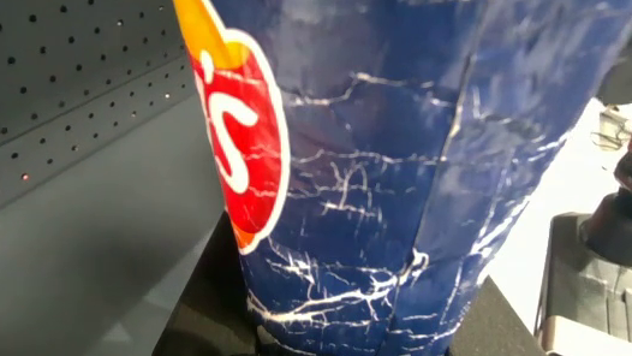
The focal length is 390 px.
> Please report the distance between the lens and the can at [393, 149]. Round it.
4cm
> So how far away from us is the spot at [1, 75] in this picture? Round it.
26cm
> Find the distance between the can at [393, 149] and the spot at [6, 101]. Round it.
33cm
